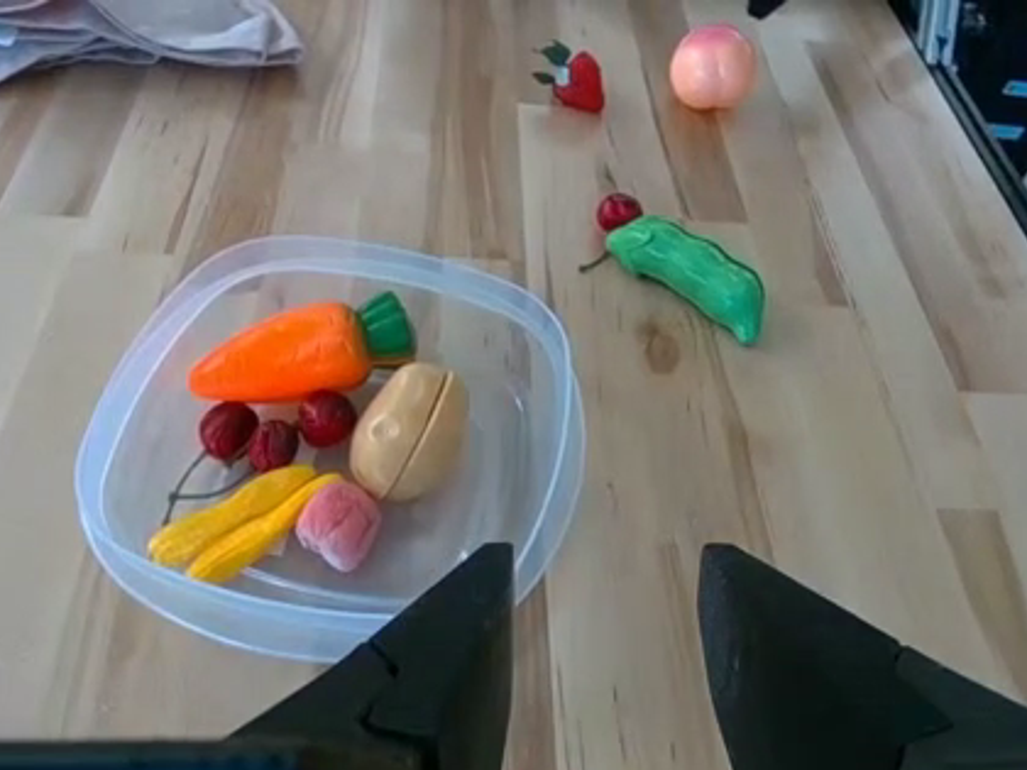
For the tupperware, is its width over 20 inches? No.
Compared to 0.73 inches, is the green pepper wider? Yes.
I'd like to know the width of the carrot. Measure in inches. 1.5 inches.
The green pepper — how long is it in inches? 3.4 inches.
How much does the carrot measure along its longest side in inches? 3.5 inches.
